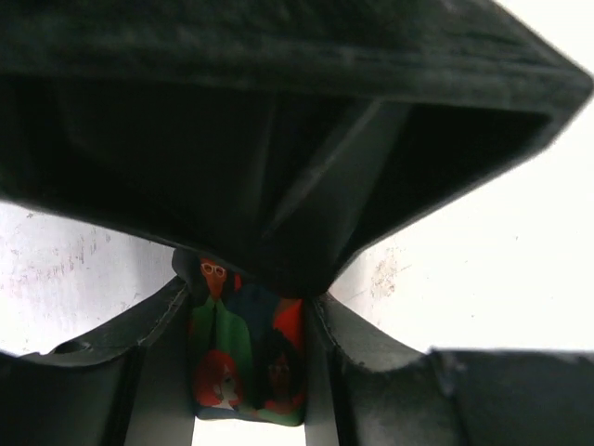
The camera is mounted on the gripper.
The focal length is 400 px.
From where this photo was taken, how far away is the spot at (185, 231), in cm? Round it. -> 7cm.
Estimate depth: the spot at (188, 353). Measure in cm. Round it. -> 11cm.
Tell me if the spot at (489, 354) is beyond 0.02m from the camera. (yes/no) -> Yes.
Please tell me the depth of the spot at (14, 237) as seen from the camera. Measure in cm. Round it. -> 14cm.
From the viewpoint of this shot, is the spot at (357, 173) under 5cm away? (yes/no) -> No.
